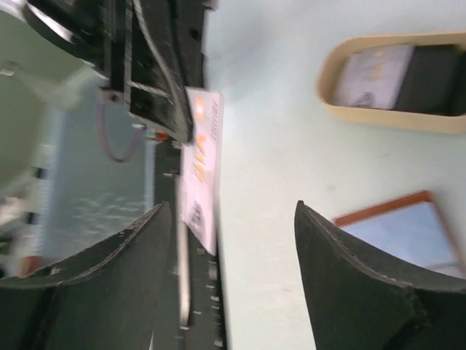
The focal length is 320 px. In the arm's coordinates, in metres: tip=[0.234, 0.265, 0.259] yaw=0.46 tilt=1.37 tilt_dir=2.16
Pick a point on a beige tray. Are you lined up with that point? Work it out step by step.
Beige tray: pixel (458, 124)
Where the gripper would land if lowered vertically: (354, 273)
Offset right in the image ≈ 0.128 m
Offset up in the image ≈ 0.126 m
Image right, in the arm's axes = (cos(yaw), sin(yaw)) = (cos(0.46), sin(0.46)) = (0.896, 0.444)
Image up, in the arm's axes = (-sin(yaw), cos(yaw)) = (-0.444, 0.896)
Move = offset right × image right + offset up × image up = 0.128 × (0.896, 0.444) + 0.126 × (-0.444, 0.896) = (0.059, 0.170) m
Goal = tip + move = (0.234, 0.265) + (0.059, 0.170) = (0.293, 0.435) m
Length of the move = √(0.059² + 0.170²) = 0.180 m
Lined up (within 0.02 m)? 0.180 ≥ 0.02, so no
